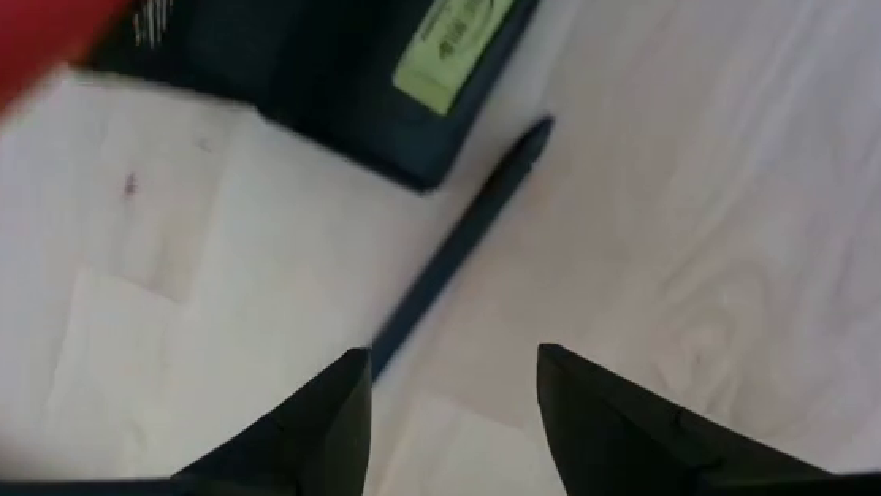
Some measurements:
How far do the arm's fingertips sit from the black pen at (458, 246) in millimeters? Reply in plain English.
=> Distance from the fingertips to the black pen at (458, 246): 70 millimeters.
